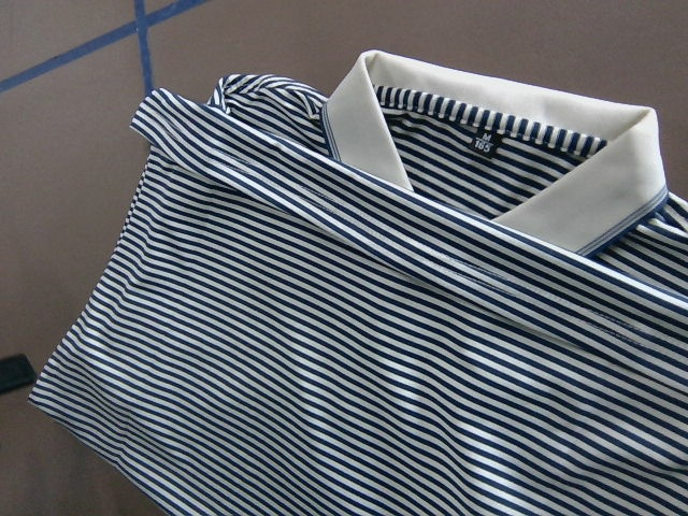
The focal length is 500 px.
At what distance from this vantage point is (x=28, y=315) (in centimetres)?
41.5

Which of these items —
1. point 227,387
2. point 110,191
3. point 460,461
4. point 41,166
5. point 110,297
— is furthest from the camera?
point 41,166

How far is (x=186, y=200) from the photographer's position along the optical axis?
331mm

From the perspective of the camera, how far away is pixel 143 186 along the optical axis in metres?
0.348

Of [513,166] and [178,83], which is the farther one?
[178,83]

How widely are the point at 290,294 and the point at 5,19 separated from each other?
1.229 ft

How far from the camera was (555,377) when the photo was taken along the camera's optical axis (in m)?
0.254

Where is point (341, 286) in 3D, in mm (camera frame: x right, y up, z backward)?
(-2, -18, -295)

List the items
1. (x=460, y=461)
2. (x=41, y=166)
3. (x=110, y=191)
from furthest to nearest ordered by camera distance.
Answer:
(x=41, y=166)
(x=110, y=191)
(x=460, y=461)

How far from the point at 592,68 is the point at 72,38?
0.388 metres

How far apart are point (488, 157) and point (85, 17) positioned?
344 mm

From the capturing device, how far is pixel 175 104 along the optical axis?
1.077 feet

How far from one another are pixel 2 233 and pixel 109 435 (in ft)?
0.675

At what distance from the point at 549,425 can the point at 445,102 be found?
0.588 ft

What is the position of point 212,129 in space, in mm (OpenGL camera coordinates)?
(-84, 80, -315)

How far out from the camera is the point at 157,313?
1.127ft

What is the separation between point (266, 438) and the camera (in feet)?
1.034

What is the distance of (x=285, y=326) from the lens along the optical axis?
0.309 metres

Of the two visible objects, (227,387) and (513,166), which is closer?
(513,166)

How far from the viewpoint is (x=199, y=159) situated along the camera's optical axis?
0.316 metres

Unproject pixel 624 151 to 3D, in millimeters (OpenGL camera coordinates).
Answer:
(133, 50, -237)

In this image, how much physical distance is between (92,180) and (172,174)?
0.103 meters
